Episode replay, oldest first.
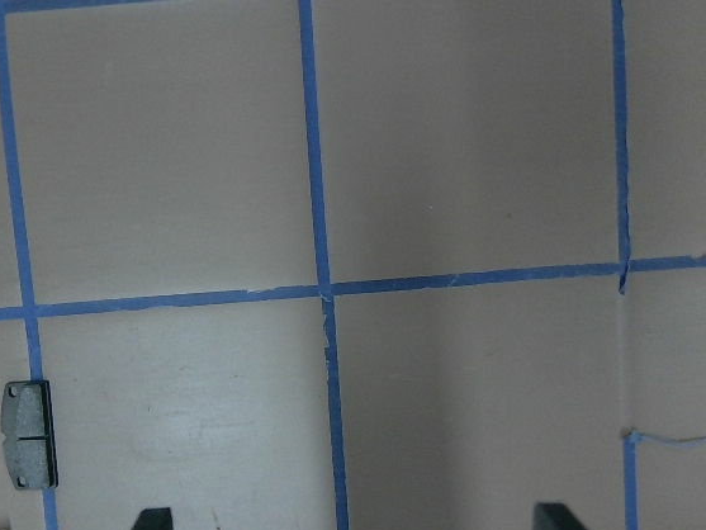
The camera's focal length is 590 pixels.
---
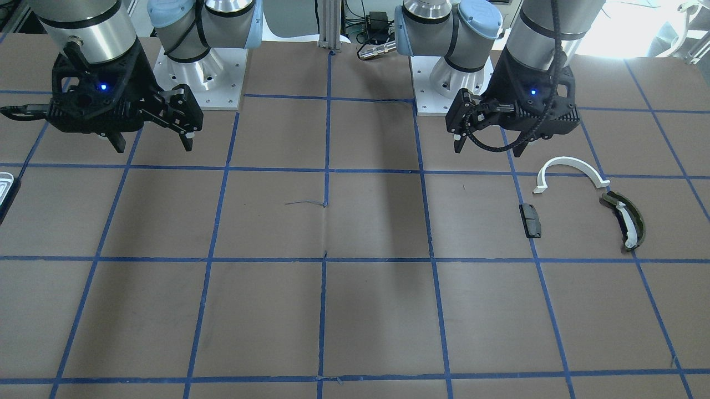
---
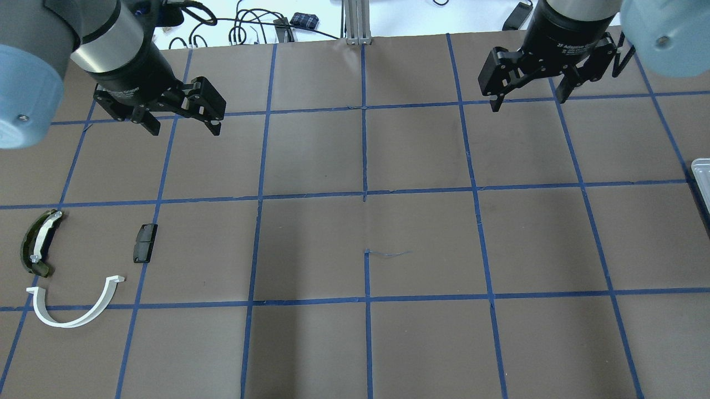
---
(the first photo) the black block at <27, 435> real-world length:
3.5 in
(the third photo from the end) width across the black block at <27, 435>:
1.7 in
